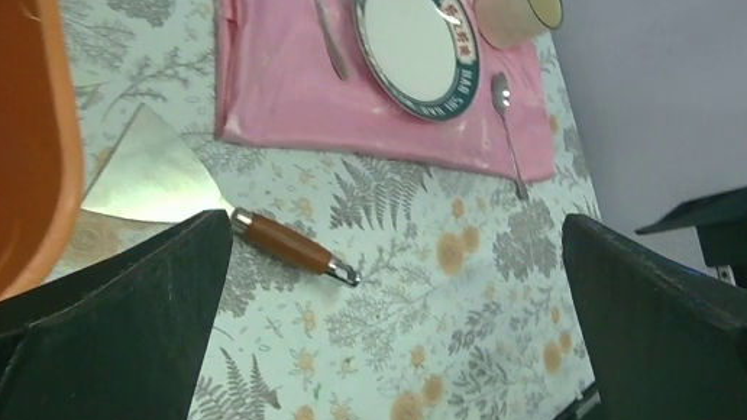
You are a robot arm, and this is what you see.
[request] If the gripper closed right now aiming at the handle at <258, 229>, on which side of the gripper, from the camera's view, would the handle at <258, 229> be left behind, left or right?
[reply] left
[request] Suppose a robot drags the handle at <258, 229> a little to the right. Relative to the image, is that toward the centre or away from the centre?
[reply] toward the centre
